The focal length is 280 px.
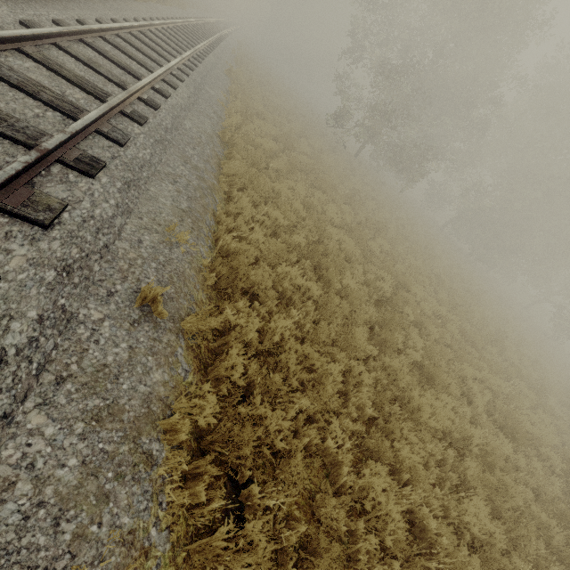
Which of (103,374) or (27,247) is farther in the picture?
(27,247)

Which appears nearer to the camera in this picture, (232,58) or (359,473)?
(359,473)

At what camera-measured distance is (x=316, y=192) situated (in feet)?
36.3

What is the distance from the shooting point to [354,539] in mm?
3354

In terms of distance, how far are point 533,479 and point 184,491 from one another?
7904mm

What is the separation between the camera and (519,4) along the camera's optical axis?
17.8m

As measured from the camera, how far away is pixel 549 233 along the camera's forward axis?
26781 millimetres

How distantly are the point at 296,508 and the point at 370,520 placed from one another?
3.57 ft

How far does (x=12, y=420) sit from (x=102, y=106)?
4.83 m

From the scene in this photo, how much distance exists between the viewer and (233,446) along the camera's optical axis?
2904mm

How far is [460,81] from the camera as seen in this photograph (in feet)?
73.3

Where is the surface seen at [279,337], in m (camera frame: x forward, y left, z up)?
(4.41, 0.09, -0.81)

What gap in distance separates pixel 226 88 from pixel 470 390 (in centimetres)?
1581

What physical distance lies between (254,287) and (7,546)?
4.00 metres

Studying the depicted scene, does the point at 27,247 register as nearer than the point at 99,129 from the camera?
Yes

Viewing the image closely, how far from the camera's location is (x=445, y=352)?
329 inches

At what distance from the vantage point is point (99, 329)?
2705 mm

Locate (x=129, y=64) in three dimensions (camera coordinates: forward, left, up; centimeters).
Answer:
(733, 400, 567)

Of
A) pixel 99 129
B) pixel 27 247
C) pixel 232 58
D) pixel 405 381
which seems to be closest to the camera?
pixel 27 247

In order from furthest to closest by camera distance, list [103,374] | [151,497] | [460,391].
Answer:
[460,391]
[103,374]
[151,497]

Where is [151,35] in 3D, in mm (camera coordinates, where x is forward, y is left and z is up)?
(10727, 5011, 9403)

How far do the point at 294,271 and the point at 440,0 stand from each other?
26.5 m
